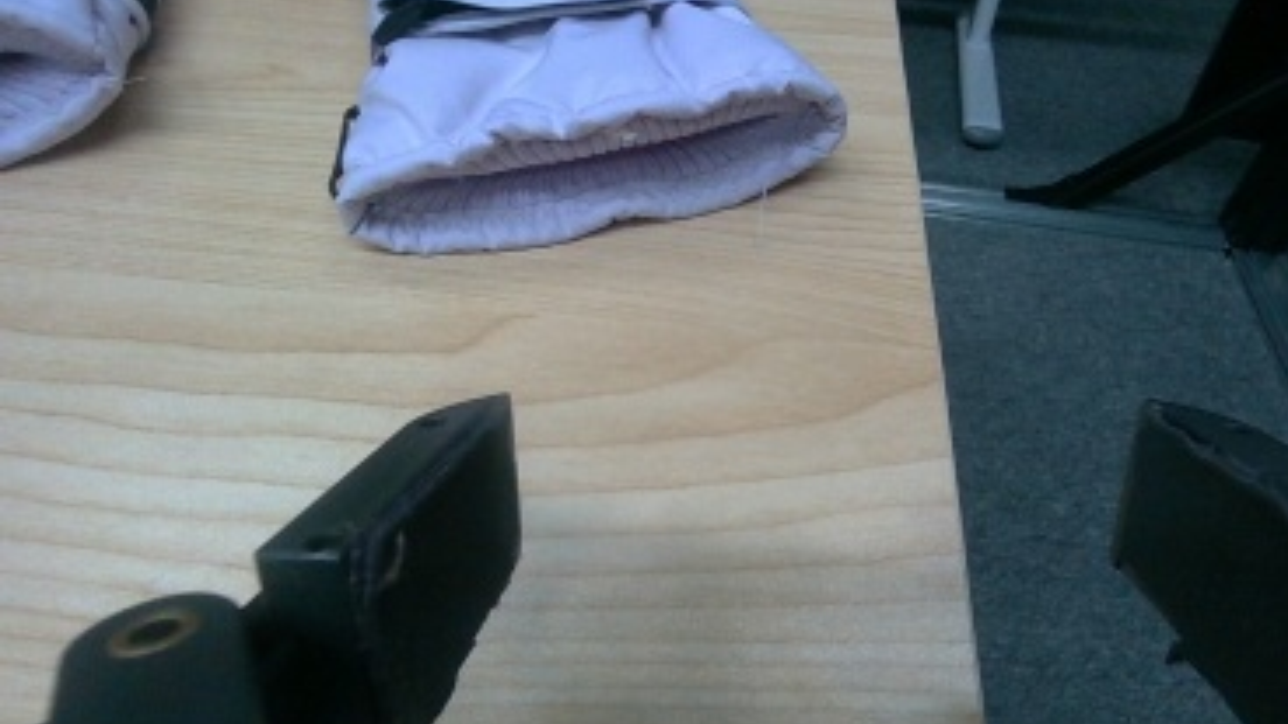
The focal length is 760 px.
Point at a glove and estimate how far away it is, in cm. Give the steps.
Location: (575, 106)
Endpoints: (348, 120), (845, 120)
Size in pixels = 845 − 348 = 497 px
Real size ≈ 11.7 cm
Depth = focal length × real size ÷ size in pixels = 760 × 11.7 ÷ 497 = 17.9 cm
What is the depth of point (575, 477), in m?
0.140
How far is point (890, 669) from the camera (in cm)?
11.9
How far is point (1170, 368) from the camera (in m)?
1.048
